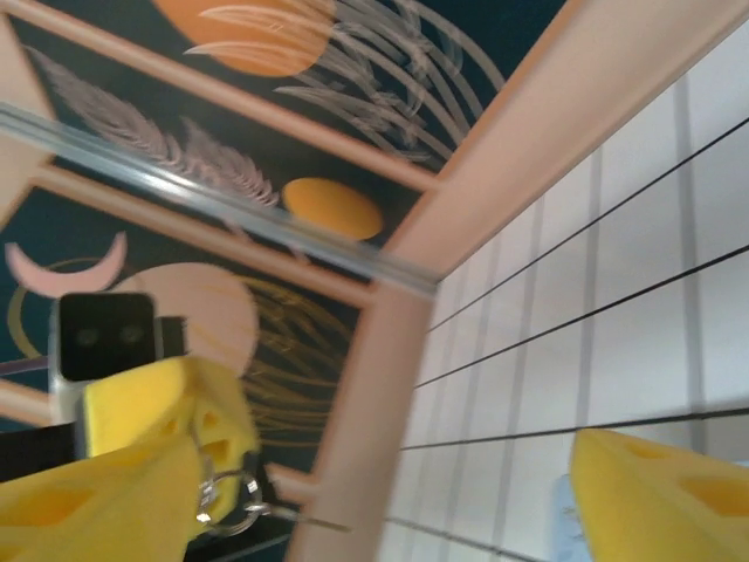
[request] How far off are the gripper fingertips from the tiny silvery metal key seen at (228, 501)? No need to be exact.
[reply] About 0.09 m from the tiny silvery metal key seen at (228, 501).
